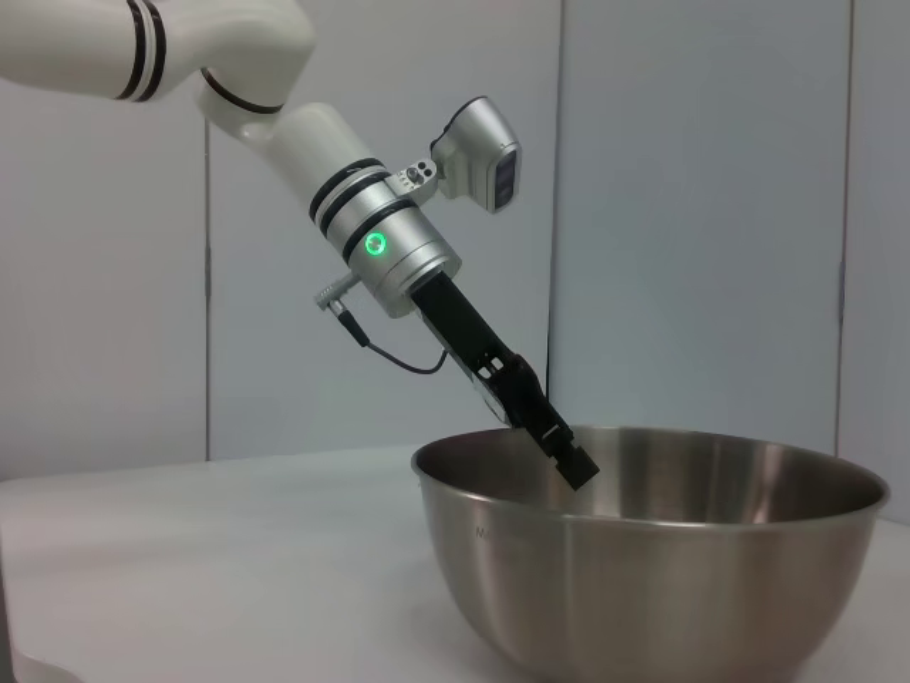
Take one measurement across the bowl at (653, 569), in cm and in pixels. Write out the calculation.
Physical span ~ 17.7 cm
Opposite edges: (437, 554), (865, 554)
Span in pixels = 865 - 437 = 428 px
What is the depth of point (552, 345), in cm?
103.2
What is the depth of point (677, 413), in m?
0.857
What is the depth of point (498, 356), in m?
0.474
